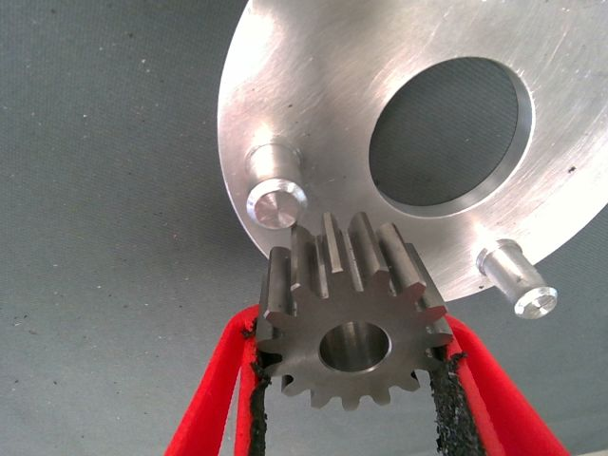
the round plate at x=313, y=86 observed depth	10 cm
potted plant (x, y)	Not in frame
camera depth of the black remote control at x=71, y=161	Not in this picture
